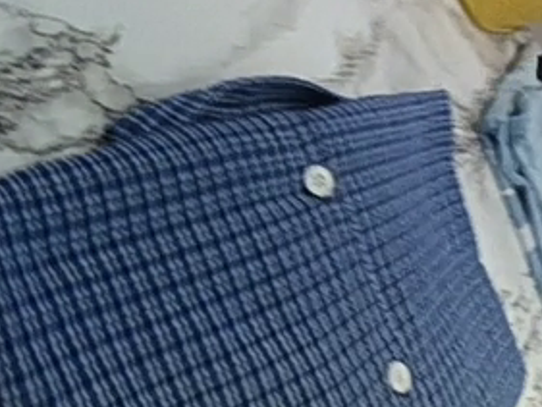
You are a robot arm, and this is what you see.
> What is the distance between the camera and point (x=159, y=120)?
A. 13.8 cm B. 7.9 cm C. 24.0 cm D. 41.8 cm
C
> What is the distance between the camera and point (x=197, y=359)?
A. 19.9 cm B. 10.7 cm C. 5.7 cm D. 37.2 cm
A
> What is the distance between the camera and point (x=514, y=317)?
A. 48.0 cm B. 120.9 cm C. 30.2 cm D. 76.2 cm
A
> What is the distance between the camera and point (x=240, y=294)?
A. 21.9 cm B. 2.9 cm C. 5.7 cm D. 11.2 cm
A
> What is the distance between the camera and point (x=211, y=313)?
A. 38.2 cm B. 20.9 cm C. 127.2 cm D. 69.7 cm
B
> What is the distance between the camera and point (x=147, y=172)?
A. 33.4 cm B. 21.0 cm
B
